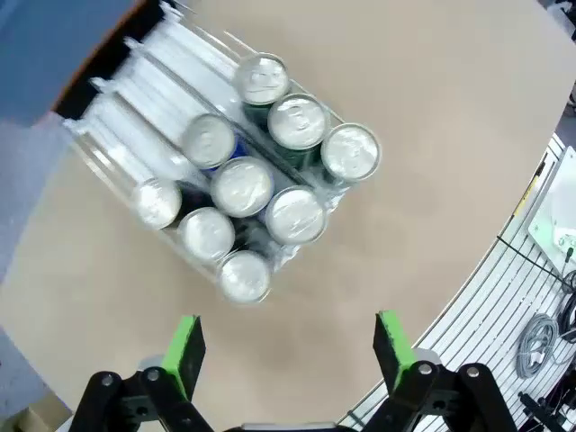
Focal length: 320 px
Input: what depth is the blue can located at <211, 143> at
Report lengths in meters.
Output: It's 0.276 m away.
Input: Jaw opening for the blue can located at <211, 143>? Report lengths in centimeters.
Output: I'd put it at 4.8 cm.
